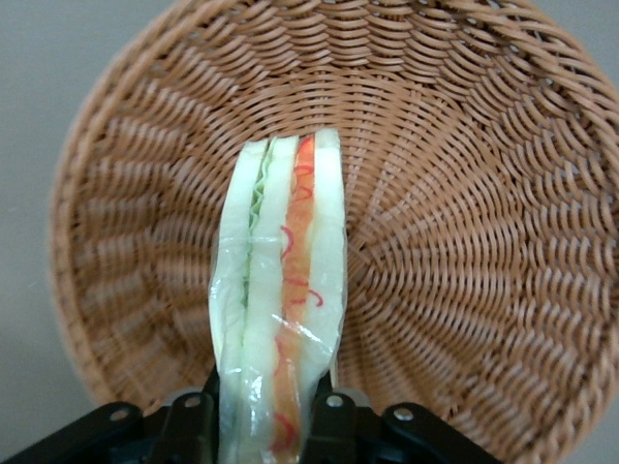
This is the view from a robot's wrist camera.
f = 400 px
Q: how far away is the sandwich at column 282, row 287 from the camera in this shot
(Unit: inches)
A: 5.6 in
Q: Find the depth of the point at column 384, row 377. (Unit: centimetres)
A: 24.7 cm
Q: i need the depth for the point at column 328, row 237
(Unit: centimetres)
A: 15.3 cm
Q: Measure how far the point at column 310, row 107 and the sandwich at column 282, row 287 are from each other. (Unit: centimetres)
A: 12.0 cm
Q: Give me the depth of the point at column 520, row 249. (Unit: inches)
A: 9.0 in
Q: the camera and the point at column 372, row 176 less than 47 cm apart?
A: yep
